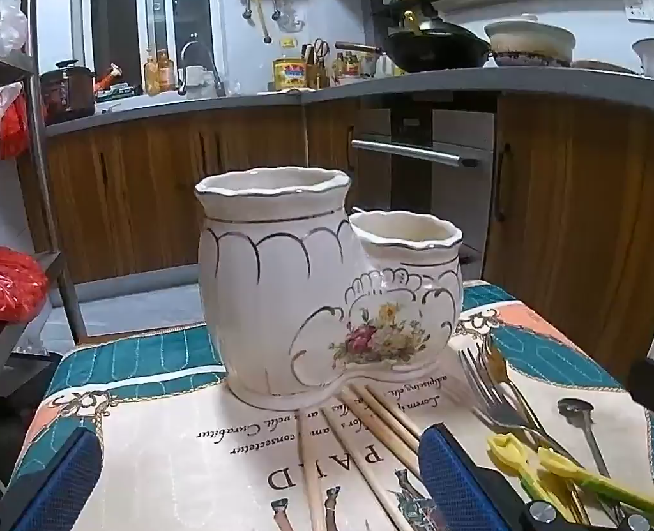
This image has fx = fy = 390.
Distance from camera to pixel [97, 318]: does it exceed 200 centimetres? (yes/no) No
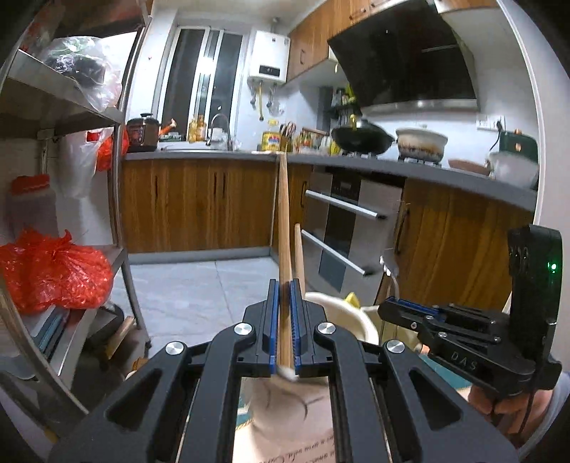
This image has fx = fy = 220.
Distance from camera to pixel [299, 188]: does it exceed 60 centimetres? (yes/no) Yes
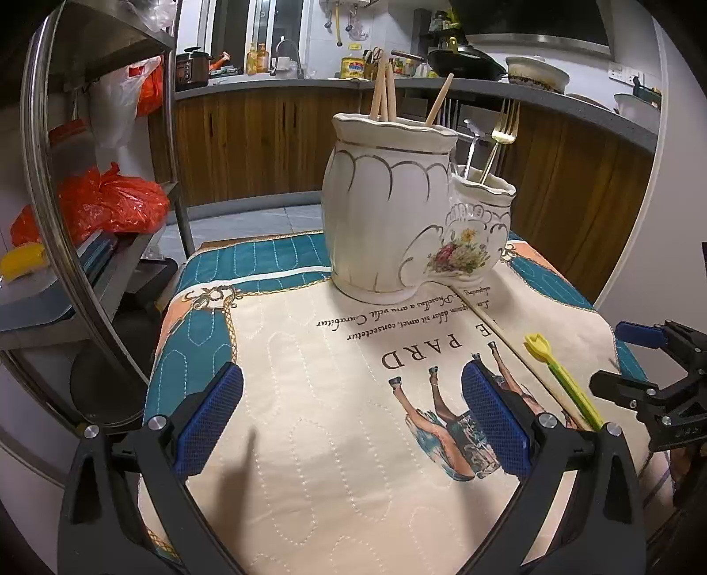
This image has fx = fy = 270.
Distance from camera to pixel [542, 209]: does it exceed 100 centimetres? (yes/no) No
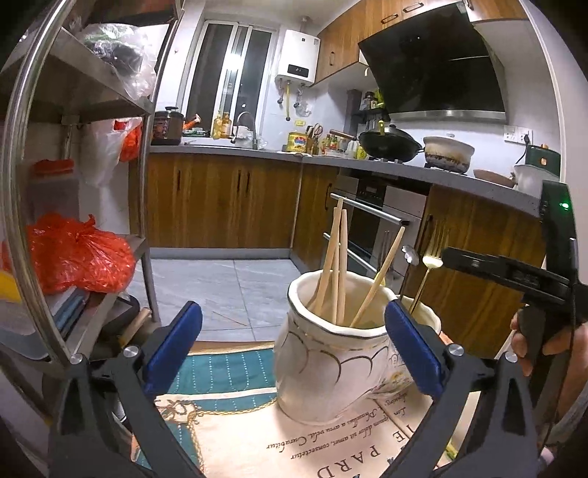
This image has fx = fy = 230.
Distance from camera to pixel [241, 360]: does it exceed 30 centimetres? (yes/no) No
